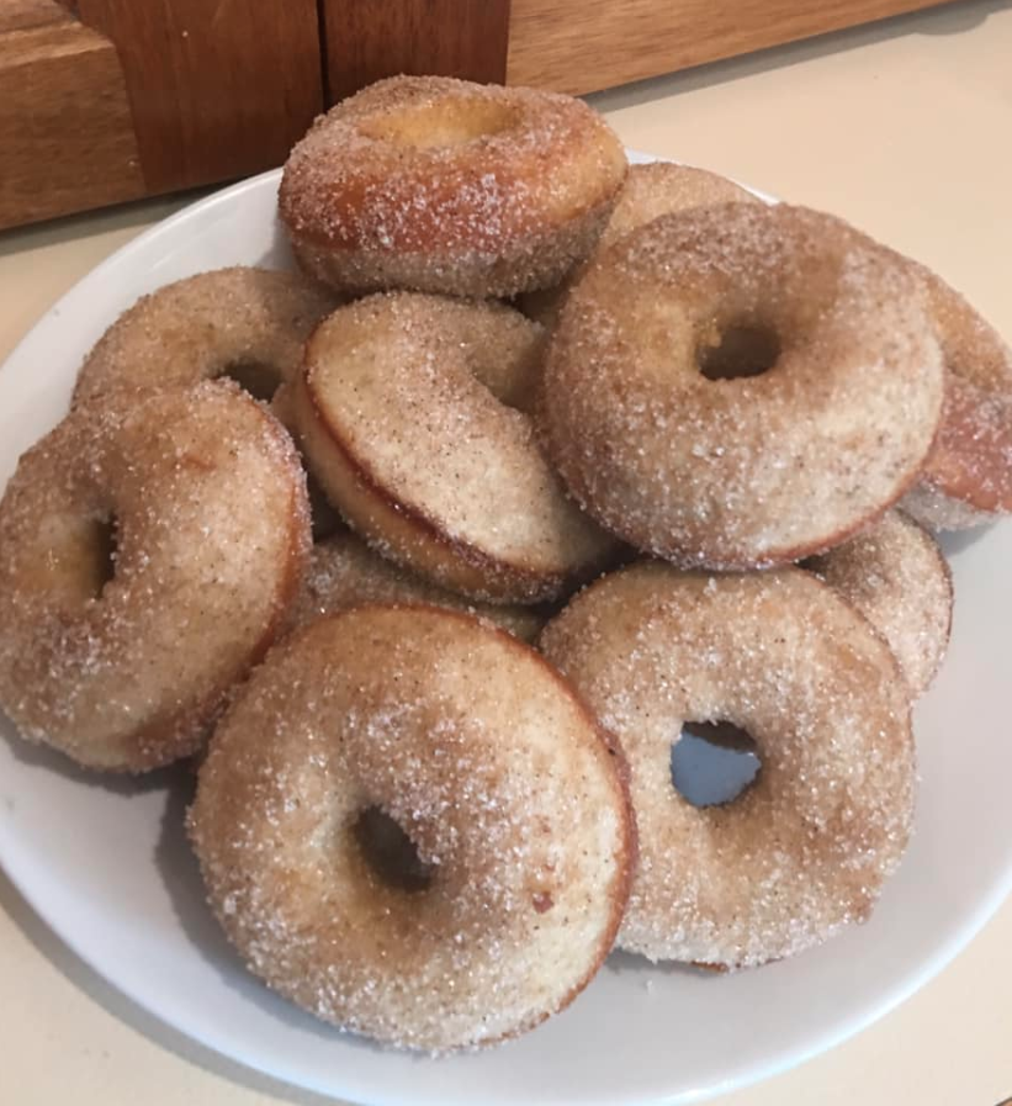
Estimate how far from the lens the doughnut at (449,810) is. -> 30.4 centimetres.
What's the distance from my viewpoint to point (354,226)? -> 34.8 centimetres.
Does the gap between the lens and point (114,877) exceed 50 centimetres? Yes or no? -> No.
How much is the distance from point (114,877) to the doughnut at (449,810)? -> 6.6 centimetres.
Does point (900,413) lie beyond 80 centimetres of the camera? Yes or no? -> No.
